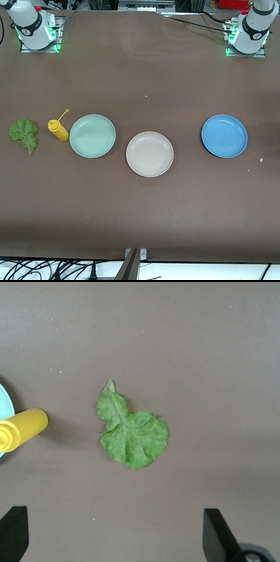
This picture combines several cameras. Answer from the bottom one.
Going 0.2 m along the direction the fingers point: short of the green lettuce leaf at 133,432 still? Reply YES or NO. YES.
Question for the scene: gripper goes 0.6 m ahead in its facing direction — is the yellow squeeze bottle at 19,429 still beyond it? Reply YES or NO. NO.
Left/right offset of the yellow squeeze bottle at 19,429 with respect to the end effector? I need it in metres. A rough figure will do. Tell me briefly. Probably 0.16 m left.
